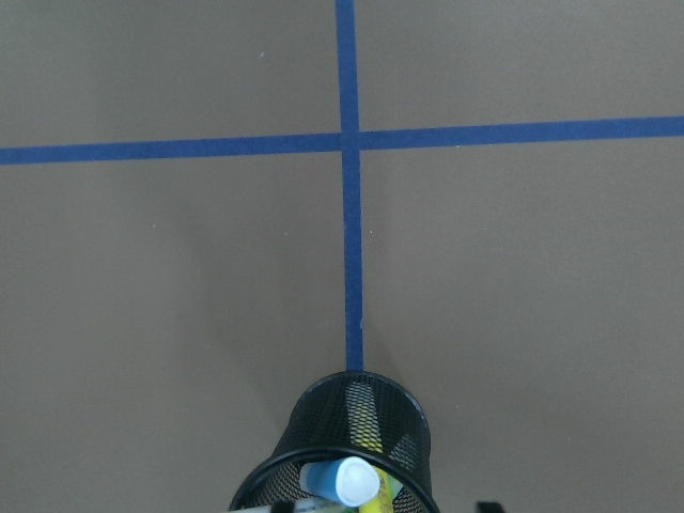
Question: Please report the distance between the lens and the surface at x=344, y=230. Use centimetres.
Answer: About 28 centimetres from the camera.

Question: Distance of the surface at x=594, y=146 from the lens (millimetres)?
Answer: Its depth is about 255 millimetres.

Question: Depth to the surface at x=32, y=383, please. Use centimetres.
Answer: 31 centimetres.

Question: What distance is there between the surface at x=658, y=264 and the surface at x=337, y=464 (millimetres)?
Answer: 194 millimetres or so.

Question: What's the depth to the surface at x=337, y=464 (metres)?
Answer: The camera is 0.20 metres from the surface at x=337, y=464.

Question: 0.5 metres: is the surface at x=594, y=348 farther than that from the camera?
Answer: no

